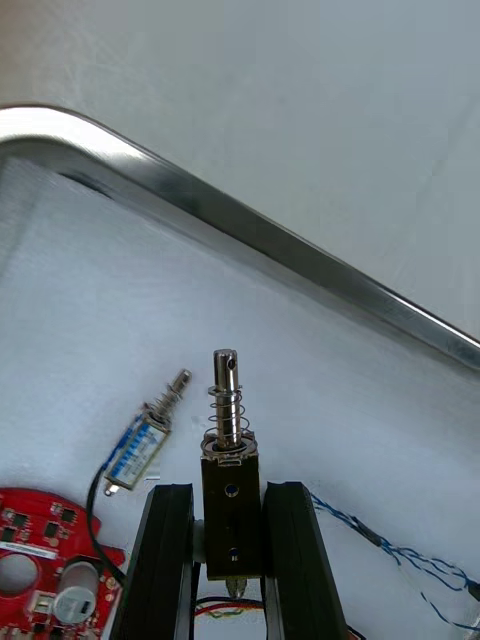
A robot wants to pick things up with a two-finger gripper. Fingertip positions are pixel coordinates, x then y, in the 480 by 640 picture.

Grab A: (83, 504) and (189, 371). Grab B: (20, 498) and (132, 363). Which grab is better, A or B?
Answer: A

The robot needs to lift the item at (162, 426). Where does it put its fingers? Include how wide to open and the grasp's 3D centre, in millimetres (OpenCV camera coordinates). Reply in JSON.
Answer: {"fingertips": [[103, 415], [174, 459]], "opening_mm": 37, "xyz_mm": [-39, 55, 167]}

